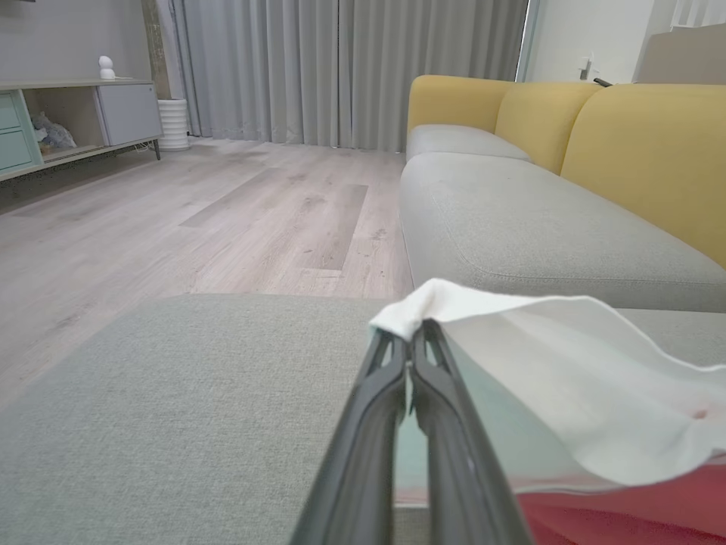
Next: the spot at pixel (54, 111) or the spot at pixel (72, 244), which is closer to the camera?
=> Looking at the spot at pixel (54, 111) and the spot at pixel (72, 244), what sits nearer the lens is the spot at pixel (72, 244).
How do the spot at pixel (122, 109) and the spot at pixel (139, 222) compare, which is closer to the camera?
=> Depth-wise, of the spot at pixel (122, 109) and the spot at pixel (139, 222), the nearer is the spot at pixel (139, 222).
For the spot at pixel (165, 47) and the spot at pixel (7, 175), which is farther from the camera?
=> Between the spot at pixel (165, 47) and the spot at pixel (7, 175), the object deeper in the scene is the spot at pixel (165, 47).
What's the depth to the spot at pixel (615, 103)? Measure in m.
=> The spot at pixel (615, 103) has a depth from the camera of 1.16m.
